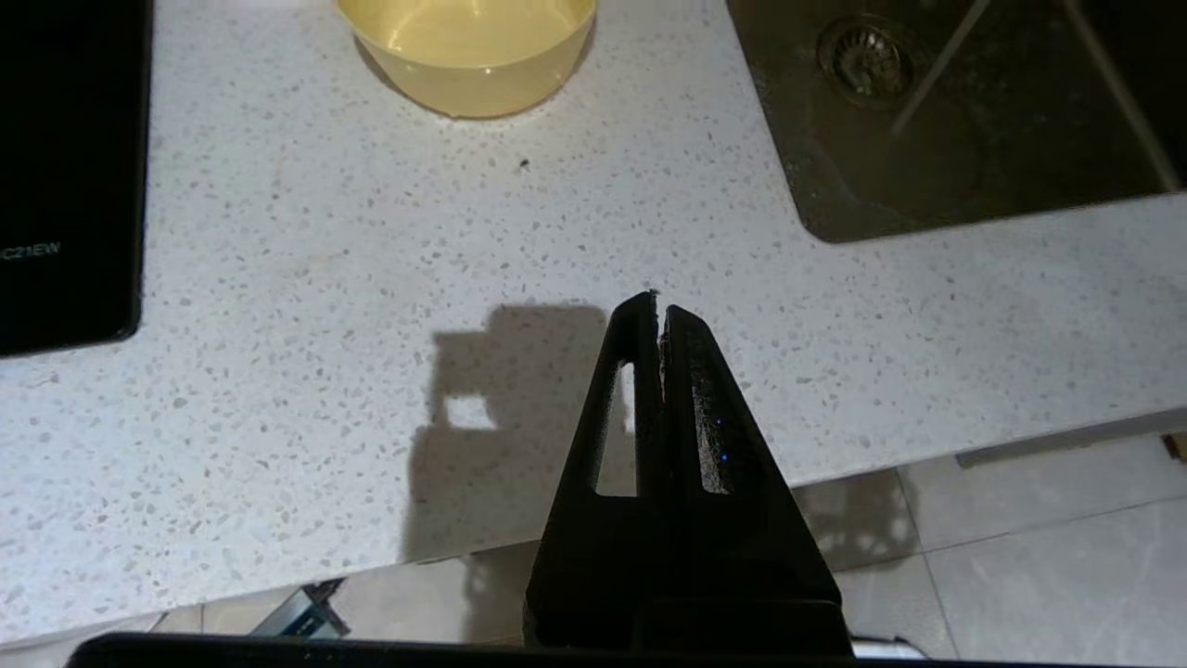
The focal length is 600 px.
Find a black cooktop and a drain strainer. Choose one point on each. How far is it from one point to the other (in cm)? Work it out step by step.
Black cooktop: pixel (71, 40), depth ≈ 29.0 cm
Drain strainer: pixel (867, 57), depth ≈ 31.4 cm
Difference across the image ≈ 39.7 cm
Depth difference = 31.4 − 29.0 = 2.4 cm
Distance = √(difference across the image² + depth difference²) = √(39.7² + 2.4²) = 39.8 cm
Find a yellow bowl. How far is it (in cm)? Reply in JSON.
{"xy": [479, 33], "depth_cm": 30.7}
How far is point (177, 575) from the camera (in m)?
0.222
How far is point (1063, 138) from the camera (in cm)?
30.0
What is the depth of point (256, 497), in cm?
23.2
